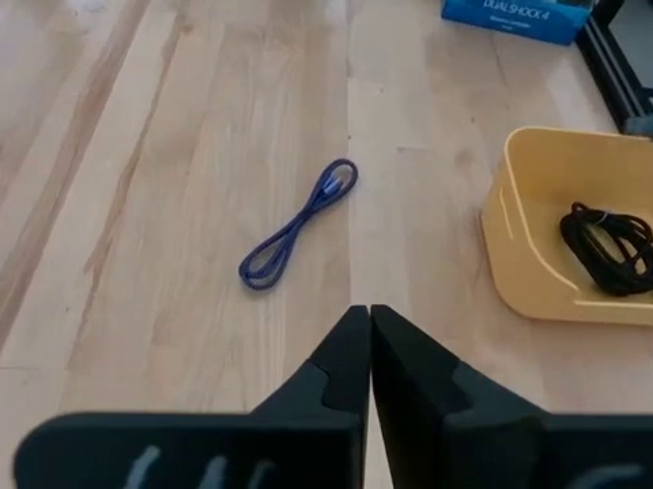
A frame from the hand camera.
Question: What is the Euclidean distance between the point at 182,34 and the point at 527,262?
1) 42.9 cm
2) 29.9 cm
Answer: 1

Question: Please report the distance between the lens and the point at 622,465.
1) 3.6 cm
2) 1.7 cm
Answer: 1

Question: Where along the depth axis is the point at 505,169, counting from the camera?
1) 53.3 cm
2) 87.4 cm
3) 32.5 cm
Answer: 3

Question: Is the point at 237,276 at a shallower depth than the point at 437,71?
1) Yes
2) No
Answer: 1

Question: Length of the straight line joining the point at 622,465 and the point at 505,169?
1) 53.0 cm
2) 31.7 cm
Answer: 2

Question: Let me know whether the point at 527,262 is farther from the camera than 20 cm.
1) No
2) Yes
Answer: 2

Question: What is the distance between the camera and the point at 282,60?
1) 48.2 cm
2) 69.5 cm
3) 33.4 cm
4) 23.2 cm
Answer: 1

